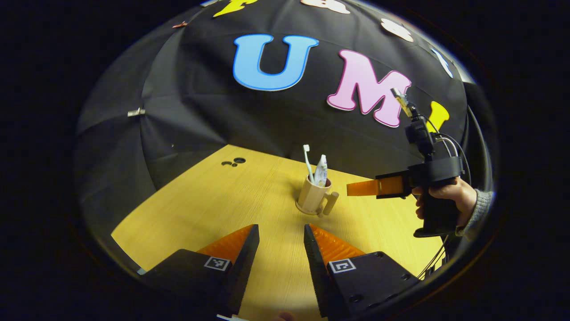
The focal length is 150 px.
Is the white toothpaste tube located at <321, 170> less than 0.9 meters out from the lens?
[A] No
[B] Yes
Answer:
[B]
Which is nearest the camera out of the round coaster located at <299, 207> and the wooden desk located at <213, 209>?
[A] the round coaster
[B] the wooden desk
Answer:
[B]
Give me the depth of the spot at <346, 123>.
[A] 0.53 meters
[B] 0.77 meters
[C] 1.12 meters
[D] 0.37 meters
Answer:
[A]
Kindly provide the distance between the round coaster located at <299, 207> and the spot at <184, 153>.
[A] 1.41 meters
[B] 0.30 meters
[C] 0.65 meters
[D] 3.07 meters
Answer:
[C]
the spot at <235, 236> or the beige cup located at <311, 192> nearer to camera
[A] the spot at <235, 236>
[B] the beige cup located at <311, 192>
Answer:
[A]
